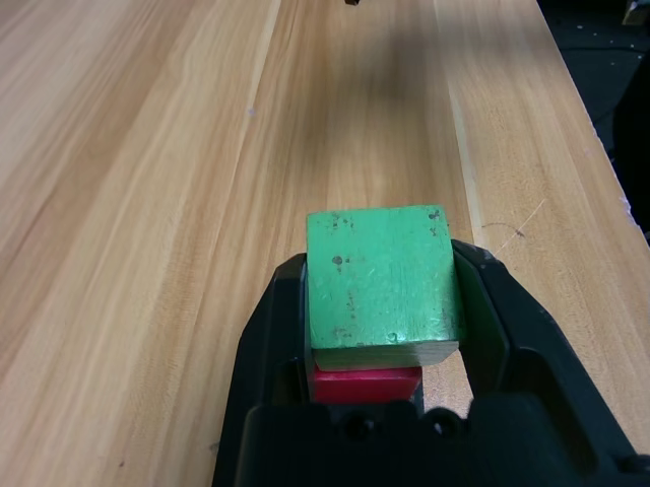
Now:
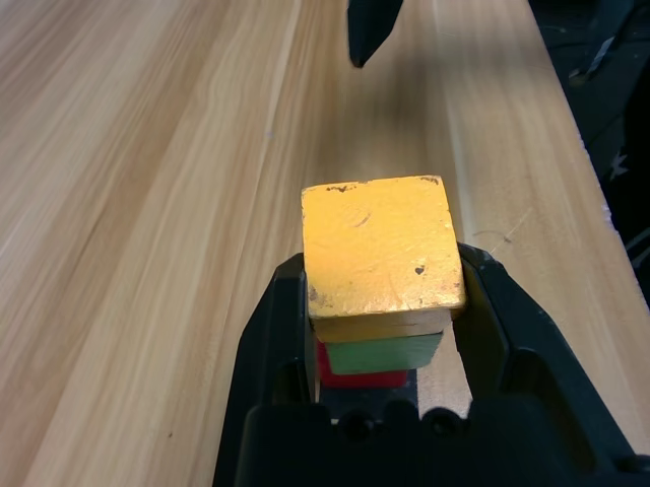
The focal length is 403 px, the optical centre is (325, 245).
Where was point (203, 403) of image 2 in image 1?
[165, 422]
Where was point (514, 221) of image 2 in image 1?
[526, 212]
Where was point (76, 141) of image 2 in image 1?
[24, 111]
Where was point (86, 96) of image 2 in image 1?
[39, 62]
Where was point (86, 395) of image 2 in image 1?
[18, 413]
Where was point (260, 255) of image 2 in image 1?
[238, 245]
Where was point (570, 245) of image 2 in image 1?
[589, 239]
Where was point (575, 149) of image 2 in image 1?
[588, 137]
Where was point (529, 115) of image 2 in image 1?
[537, 99]
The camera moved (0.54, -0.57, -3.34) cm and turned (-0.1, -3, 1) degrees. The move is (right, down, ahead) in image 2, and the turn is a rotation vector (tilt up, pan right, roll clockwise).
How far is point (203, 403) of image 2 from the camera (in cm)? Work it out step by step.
In image 1: (165, 422)
Lens distortion: small
Corrected for the turn = (165, 422) rotated by (0.1, 3, -1) degrees = (192, 420)
Parallax in y = 420 - 403 = 17 px
Pixels from centre = 420 - 245 = 175 px
Depth = (focal length * move down - pixels from centre * move ahead) / parallax = (403 * (-0.57) - 175 * (-3.34)) / 17 = (-229.71 - (-584.5)) / 17 = 354.79 / 17 = 20.9 cm
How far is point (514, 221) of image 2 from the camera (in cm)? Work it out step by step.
In image 1: (526, 212)
Lens distortion: small
Corrected for the turn = (526, 212) rotated by (0.1, 3, -1) degrees = (552, 207)
Parallax in x = 552 - 514 = 38 px
Pixels from centre = 552 - 325 = 227 px
Depth = (focal length * move right - pixels from centre * move ahead) / parallax = (403 * 0.54 - 227 * (-3.34)) / 38 = (217.62 - (-758.18)) / 38 = 975.8 / 38 = 25.7 cm
